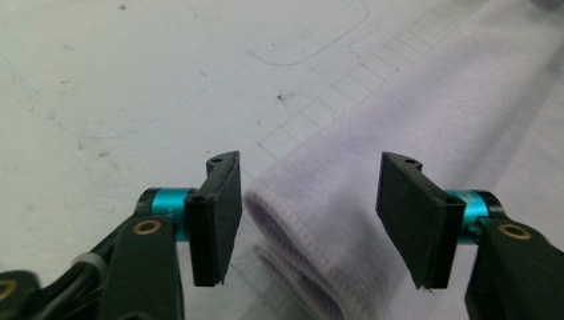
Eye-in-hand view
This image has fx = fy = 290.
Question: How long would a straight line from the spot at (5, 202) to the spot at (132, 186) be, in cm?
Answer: 5.7 centimetres

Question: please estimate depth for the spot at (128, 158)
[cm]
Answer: 16.2 centimetres

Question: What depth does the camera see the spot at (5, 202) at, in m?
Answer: 0.141 metres

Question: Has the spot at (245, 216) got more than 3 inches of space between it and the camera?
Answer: yes

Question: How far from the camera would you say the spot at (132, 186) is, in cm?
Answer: 15.4 centimetres

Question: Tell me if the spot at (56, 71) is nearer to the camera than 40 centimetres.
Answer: yes

